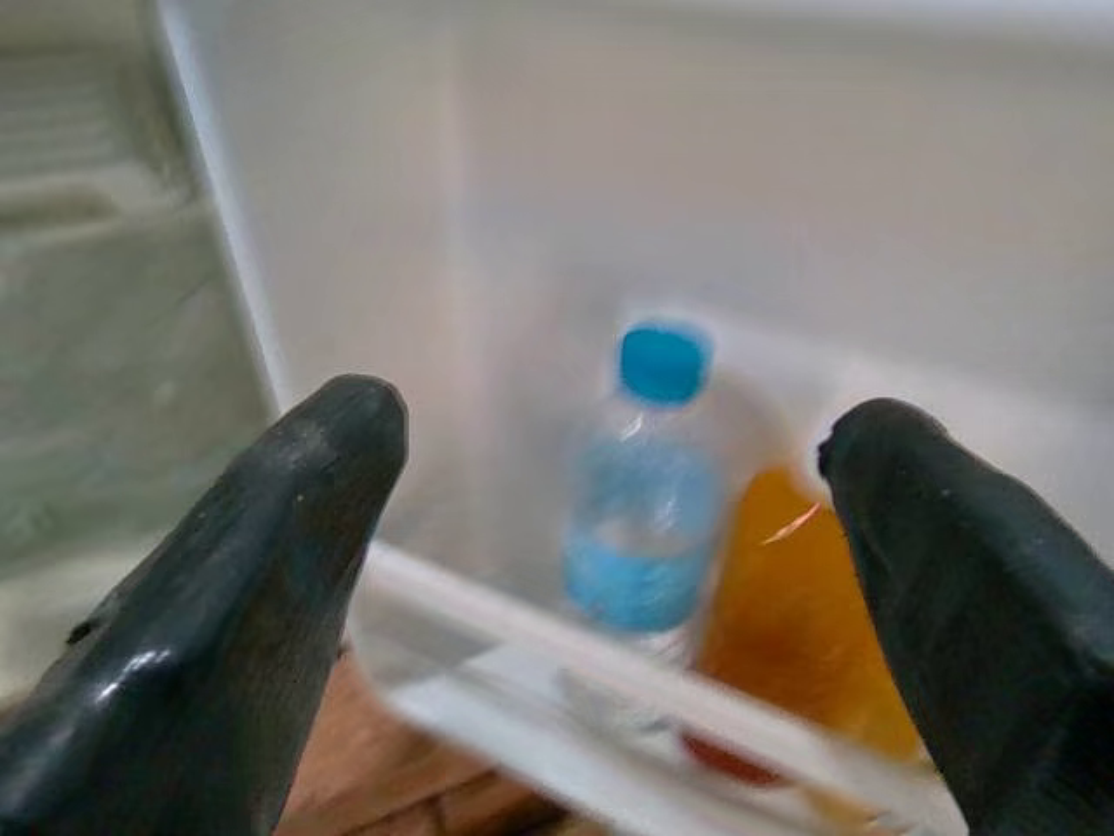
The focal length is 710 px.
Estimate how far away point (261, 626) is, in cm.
6.3
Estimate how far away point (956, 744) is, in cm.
7.2
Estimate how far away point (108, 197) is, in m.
0.357
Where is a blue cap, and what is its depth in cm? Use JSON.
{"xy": [664, 356], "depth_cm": 21.2}
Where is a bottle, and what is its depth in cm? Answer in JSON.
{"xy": [648, 479], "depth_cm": 22.3}
